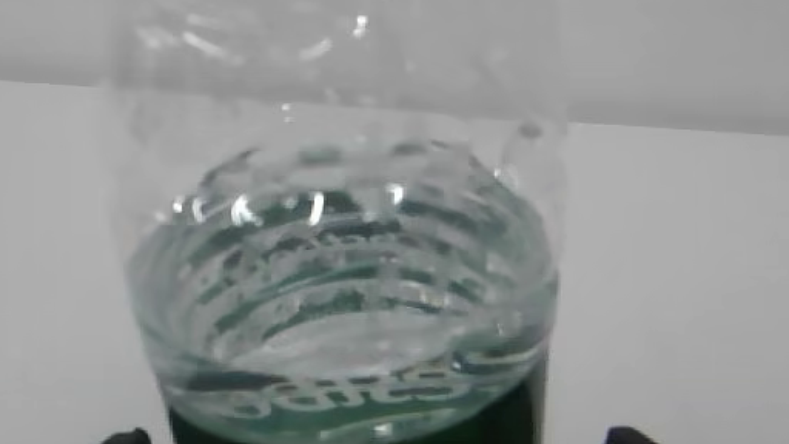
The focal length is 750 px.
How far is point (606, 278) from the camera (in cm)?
25.8
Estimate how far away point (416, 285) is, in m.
0.258
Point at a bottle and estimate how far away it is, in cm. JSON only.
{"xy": [336, 124], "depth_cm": 36.9}
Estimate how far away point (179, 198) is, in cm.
31.5
